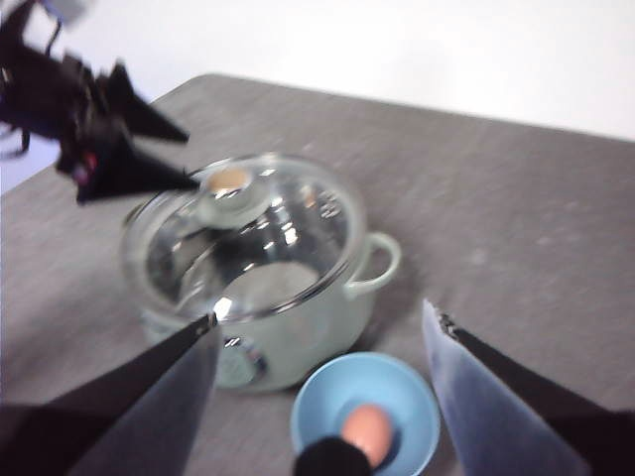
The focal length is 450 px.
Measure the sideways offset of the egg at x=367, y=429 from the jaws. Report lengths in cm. Right 3.6 centimetres.
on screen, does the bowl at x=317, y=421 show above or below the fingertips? Below.
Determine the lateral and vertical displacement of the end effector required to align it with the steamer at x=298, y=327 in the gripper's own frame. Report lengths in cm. Left 2.3 centimetres, then down 13.7 centimetres.
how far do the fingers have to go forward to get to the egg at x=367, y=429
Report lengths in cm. Roughly 17.9 centimetres.
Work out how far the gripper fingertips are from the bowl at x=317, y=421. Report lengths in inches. Roughly 12.0 inches.
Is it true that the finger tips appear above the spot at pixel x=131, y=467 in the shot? Yes.
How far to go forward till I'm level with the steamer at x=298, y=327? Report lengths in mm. Roughly 211 millimetres.
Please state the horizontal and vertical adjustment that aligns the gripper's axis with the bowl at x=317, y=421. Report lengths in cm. Left 0.6 centimetres, then down 22.9 centimetres.
